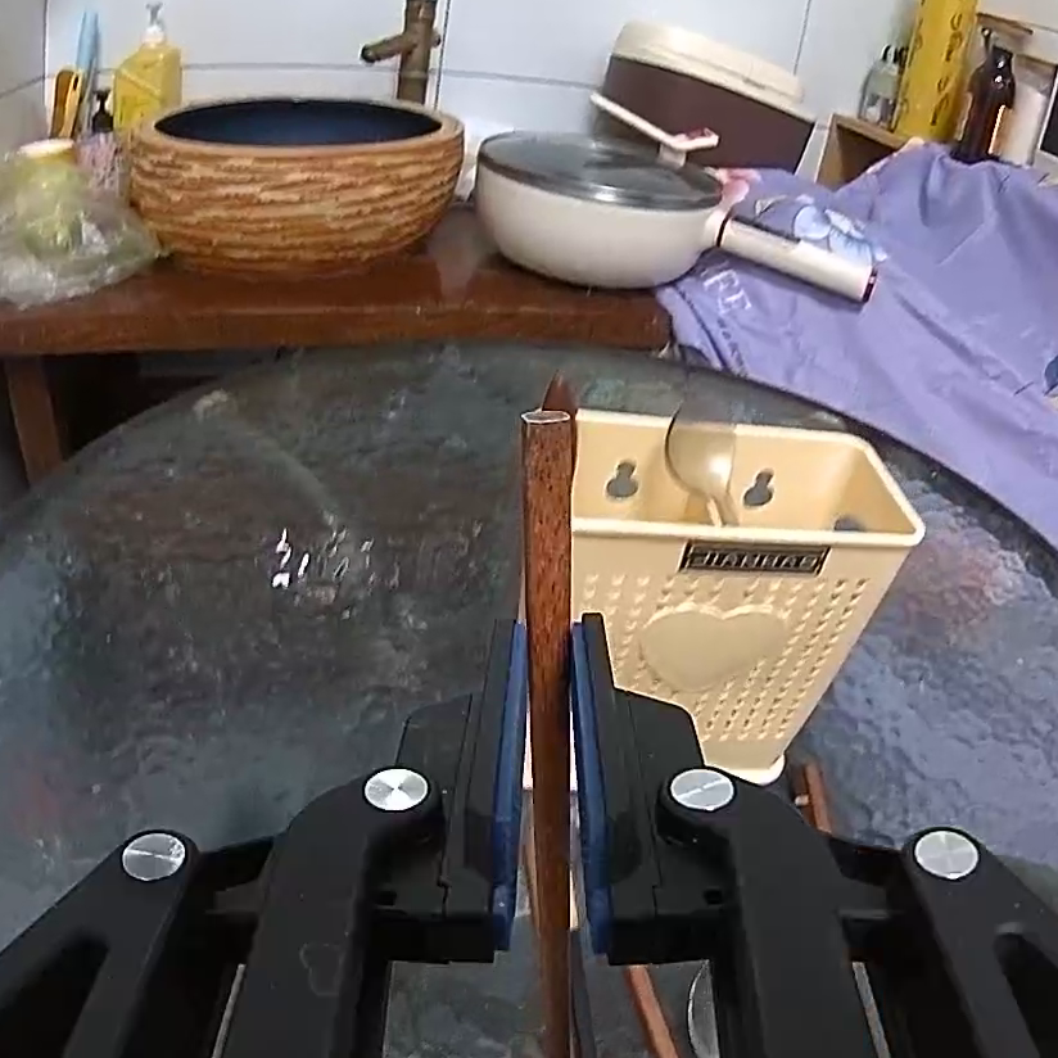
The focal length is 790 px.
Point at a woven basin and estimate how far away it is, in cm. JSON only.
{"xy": [266, 188], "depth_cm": 67.5}
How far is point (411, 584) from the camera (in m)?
0.435
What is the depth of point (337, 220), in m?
0.723
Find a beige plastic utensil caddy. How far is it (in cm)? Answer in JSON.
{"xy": [729, 623], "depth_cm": 27.7}
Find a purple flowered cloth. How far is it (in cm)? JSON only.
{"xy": [1043, 344], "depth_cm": 81.8}
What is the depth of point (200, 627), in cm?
38.0
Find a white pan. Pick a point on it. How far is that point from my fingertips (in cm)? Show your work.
Where the fingertips would meet: at (552, 640), depth ≈ 13.1 cm
White pan: at (587, 211), depth ≈ 77.2 cm
Ahead = object depth − fingertip depth = 77.2 − 13.1 = 64.1 cm
Right of the fingertips ≈ 3.4 cm
Down from the fingertips ≈ -26.0 cm
Distance = √(ahead² + right² + down²) = √(64.1² + 3.4² + (-26.0)²) = 69.3 cm
